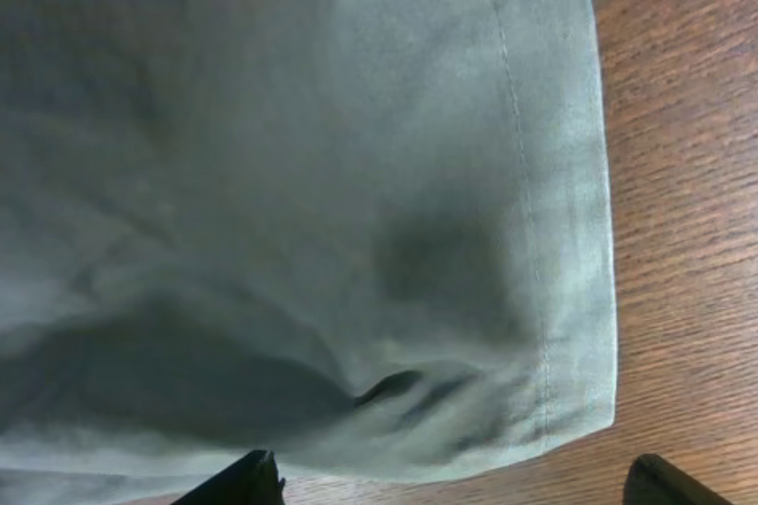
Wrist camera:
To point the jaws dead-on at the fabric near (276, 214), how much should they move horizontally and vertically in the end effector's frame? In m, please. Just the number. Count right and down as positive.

(-0.046, -0.032)

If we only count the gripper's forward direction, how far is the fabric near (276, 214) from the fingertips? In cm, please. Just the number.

5.9

